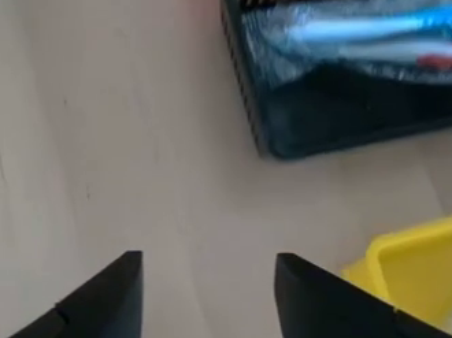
Q1. If you stood opposite the camera facing the lens, which side is the black basket @ (343, 108) on, left or right?
[1] left
[2] right
A1. 1

Q2. If the image were rotated by four quarter turns, would the yellow basket @ (422, 268) sit on the left or right?
[1] left
[2] right
A2. 2

